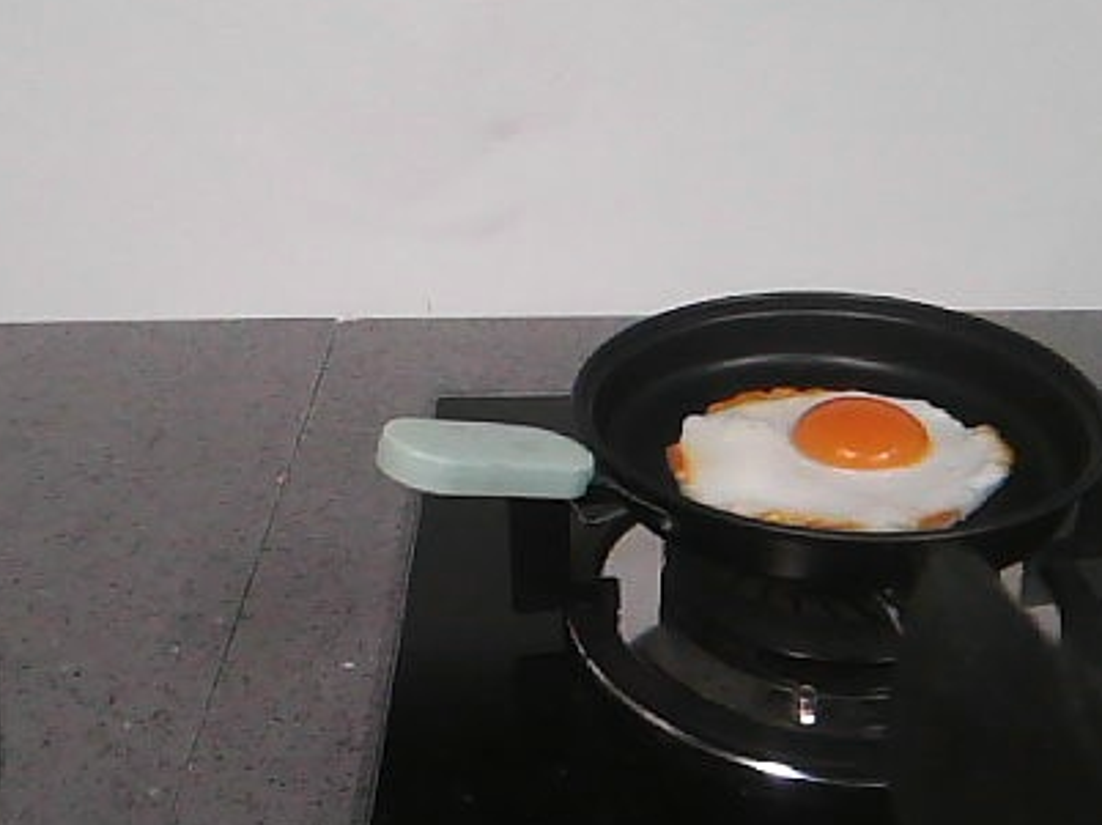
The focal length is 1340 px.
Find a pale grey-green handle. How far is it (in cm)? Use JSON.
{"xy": [442, 456], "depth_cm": 35.4}
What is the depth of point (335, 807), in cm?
40.7
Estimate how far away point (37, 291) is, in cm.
73.3
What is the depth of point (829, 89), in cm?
66.6
